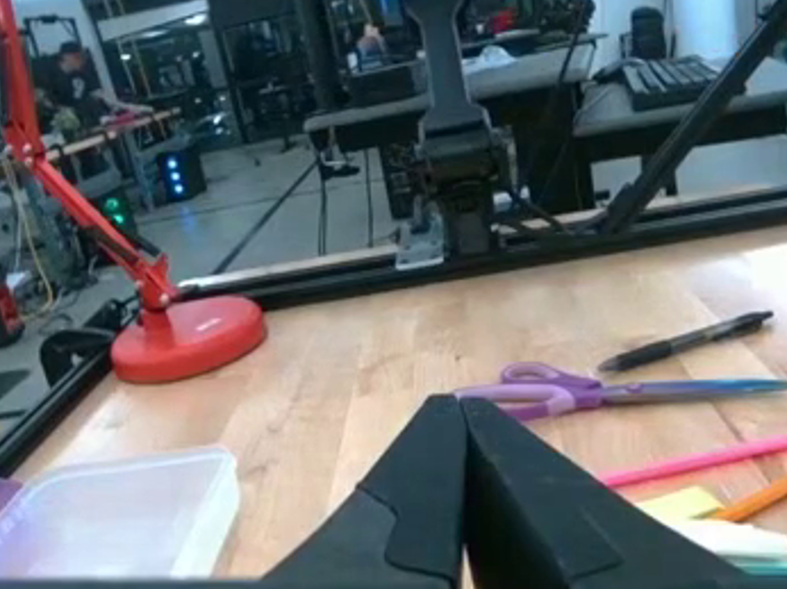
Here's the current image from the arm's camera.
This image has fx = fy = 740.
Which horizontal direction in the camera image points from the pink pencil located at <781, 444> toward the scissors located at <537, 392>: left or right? left
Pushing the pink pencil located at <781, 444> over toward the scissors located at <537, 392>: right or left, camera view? left
